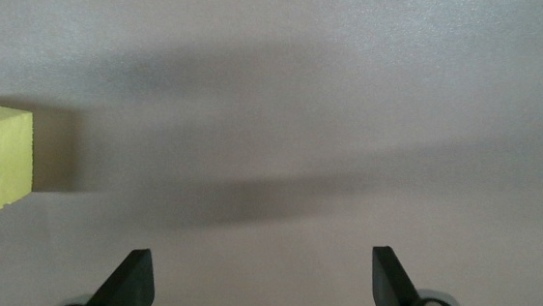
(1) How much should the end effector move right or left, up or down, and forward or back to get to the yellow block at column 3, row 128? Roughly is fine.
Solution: left: 0.16 m, up: 0.04 m, forward: 0.07 m
